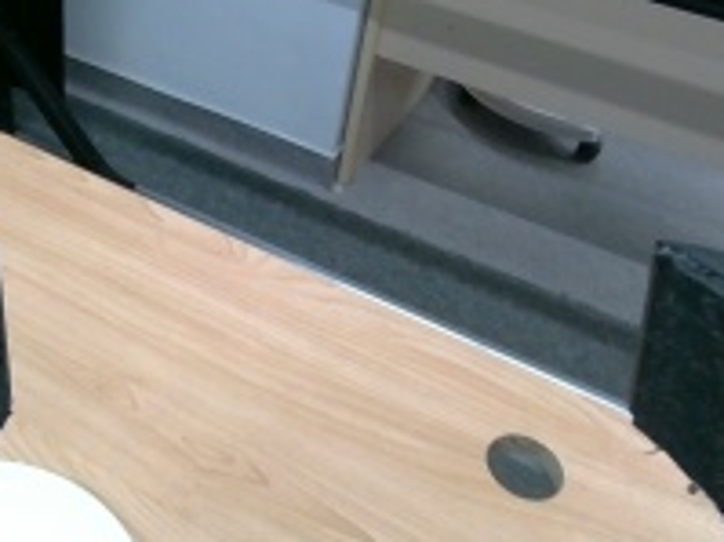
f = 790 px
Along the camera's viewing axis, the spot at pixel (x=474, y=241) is 1702mm out.
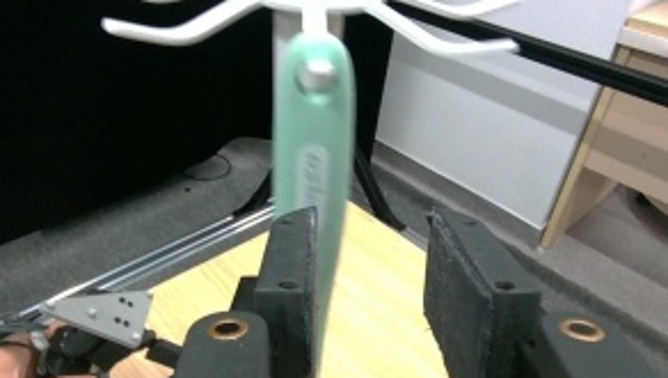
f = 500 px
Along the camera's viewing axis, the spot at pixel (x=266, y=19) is 1585mm out.
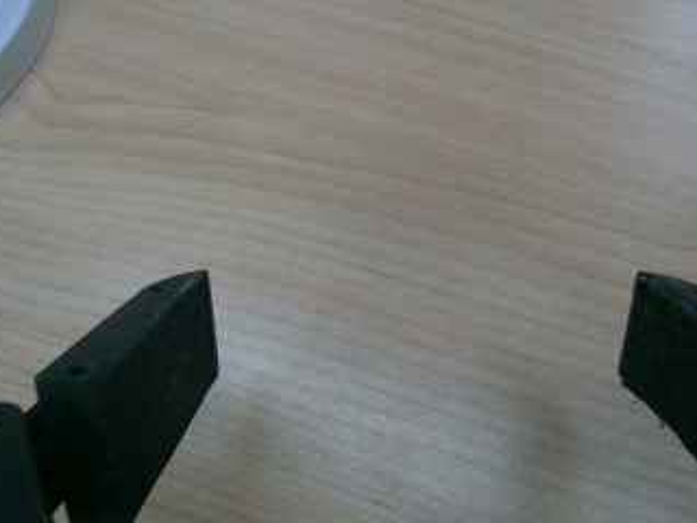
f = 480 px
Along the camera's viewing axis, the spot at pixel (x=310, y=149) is 159mm out.
